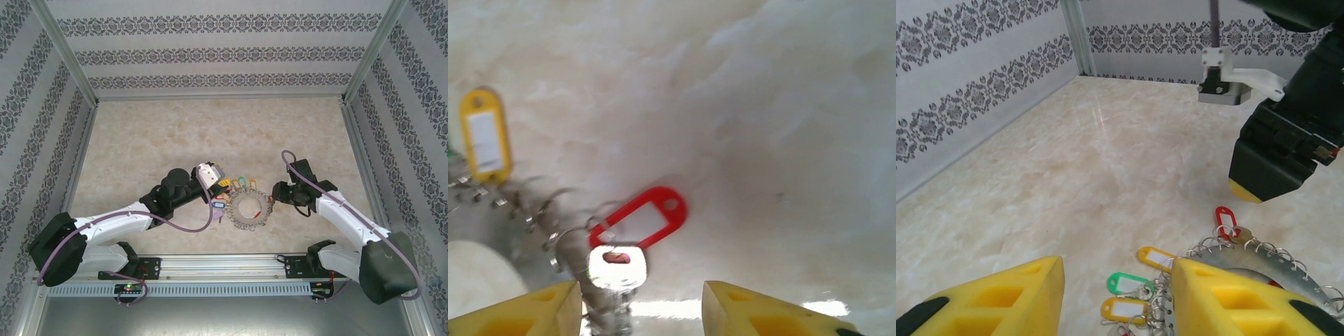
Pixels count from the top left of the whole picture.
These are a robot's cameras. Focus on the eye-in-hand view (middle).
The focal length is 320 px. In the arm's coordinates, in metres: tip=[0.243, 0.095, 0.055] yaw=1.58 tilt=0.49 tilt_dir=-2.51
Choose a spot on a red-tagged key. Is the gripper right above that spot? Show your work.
Red-tagged key: pixel (642, 216)
Going straight down, the gripper lands at: (673, 250)
Error right in the picture ≈ -0.015 m
Error up in the picture ≈ 0.014 m
Picture right, in the arm's axes = (cos(yaw), sin(yaw)) = (cos(1.58), sin(1.58)) = (-0.009, 1.000)
Picture up, in the arm's axes = (-sin(yaw), cos(yaw)) = (-1.000, -0.009)
Move = error right × picture right + error up × picture up = -0.015 × (-0.009, 1.000) + 0.014 × (-1.000, -0.009) = (-0.014, -0.015) m
Goal = tip + move = (0.243, 0.095) + (-0.014, -0.015) = (0.229, 0.080) m
Distance to move = √((-0.014)² + (-0.015)²) = 0.021 m
Lined up (within 0.02 m)? 0.021 ≥ 0.02, so no
